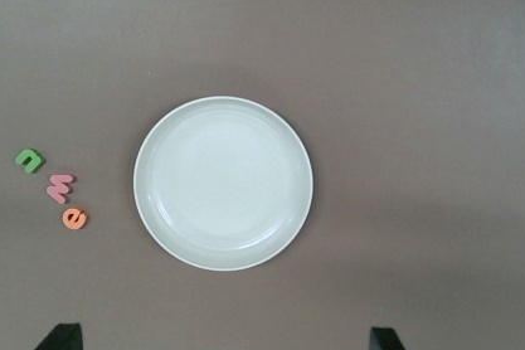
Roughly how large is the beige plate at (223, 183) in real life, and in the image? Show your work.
Real size ≈ 20.0 cm
Edges: (134, 183), (314, 183)
Size in the image = 314 − 134 = 180 px
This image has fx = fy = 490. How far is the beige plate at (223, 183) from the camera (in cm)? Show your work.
Depth = focal length × real size / size in the image = 490 × 20.0 / 180 = 54.4 cm
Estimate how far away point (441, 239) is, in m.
0.576
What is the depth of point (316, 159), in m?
0.561
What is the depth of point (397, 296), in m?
0.589
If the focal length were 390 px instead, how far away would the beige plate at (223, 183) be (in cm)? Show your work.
Depth = focal length × real size / size in the image = 390 × 20.0 / 180 = 43.3 cm
